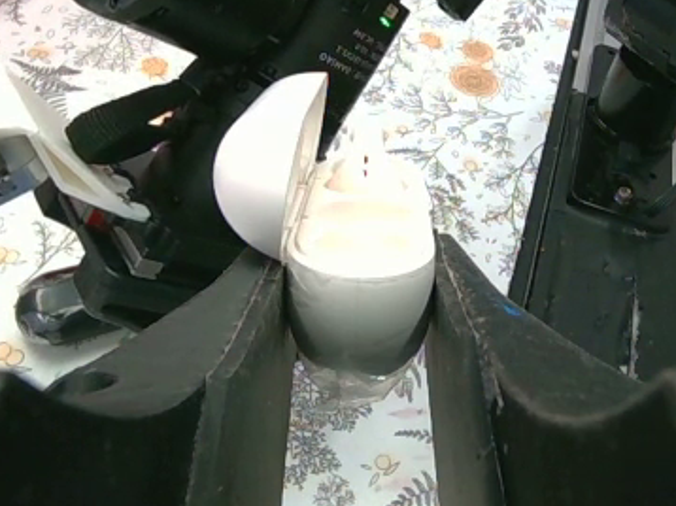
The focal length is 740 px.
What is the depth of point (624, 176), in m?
0.516
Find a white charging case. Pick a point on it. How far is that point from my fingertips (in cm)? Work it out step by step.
Where the fingertips would meet: pixel (361, 245), depth ~ 14.9 cm
White charging case: pixel (355, 252), depth ~ 11.3 cm
Forward = object depth - fingertip depth = 11.3 - 14.9 = -3.6 cm
Right of the fingertips ~ -0.1 cm
Down from the fingertips ~ -0.3 cm
Straight-line distance = sqrt(forward**2 + right**2 + down**2) = sqrt((-3.6)**2 + (-0.1)**2 + (-0.3)**2) = 3.6 cm
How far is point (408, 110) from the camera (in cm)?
54.2
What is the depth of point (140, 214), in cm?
24.6
